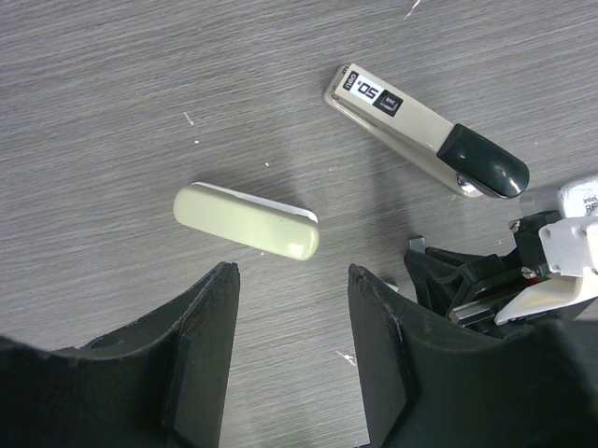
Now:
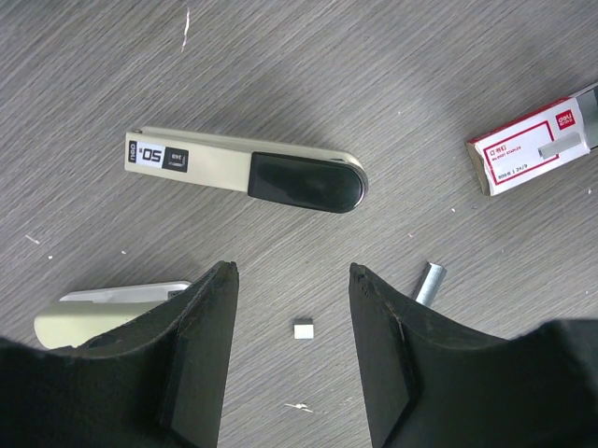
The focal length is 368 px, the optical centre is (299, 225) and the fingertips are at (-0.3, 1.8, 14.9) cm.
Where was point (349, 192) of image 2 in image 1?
[516, 183]
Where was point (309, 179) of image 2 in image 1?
[494, 161]
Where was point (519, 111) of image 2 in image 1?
out of view
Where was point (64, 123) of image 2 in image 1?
[275, 30]
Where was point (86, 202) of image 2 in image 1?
[257, 106]
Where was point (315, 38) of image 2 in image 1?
[504, 59]
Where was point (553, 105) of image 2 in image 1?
out of view
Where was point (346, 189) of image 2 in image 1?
[515, 179]
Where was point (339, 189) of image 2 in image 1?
[511, 177]
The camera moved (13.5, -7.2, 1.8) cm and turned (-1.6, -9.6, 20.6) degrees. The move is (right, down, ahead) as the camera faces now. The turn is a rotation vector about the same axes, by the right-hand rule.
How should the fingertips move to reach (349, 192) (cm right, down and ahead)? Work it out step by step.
In image 1: (516, 183)
Lens distortion: small
Corrected for the turn = (516, 183) rotated by (1.6, 9.6, -20.6) degrees = (574, 72)
Parallax in x = 574 - 349 = 225 px
Pixels from centre = 574 - 299 = 275 px
Depth = (focal length · move right - pixels from centre · move ahead) / parallax = (368 · 13.5 - 275 · 1.8) / 225 = (4968 - 495) / 225 = 4473 / 225 = 19.9 cm
Right of the camera = (x - centre x) · depth / focal length = (349 - 299) · 19.9 / 368 = 2.7 cm
Down from the camera = (y - centre y) · depth / focal length = (192 - 225) · 19.9 / 368 = -1.8 cm
From the fingertips = (right, down, depth) - fingertips = (2.7, -1.8, 19.9) - (-0.3, 1.8, 14.9) = (3.0, -3.6, 5.0) cm
Between the fingers? no
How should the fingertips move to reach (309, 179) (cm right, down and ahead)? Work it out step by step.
In image 1: (494, 161)
Lens distortion: small
Corrected for the turn = (494, 161) rotated by (1.6, 9.6, -20.6) degrees = (539, 59)
Parallax in x = 539 - 309 = 230 px
Pixels from centre = 539 - 299 = 240 px
Depth = (focal length · move right - pixels from centre · move ahead) / parallax = (368 · 13.5 - 240 · 1.8) / 230 = (4968 - 432) / 230 = 4536 / 230 = 19.7 cm
Right of the camera = (x - centre x) · depth / focal length = (309 - 299) · 19.7 / 368 = 0.5 cm
Down from the camera = (y - centre y) · depth / focal length = (179 - 225) · 19.7 / 368 = -2.5 cm
From the fingertips = (right, down, depth) - fingertips = (0.5, -2.5, 19.7) - (-0.3, 1.8, 14.9) = (0.8, -4.3, 4.8) cm
Between the fingers? no
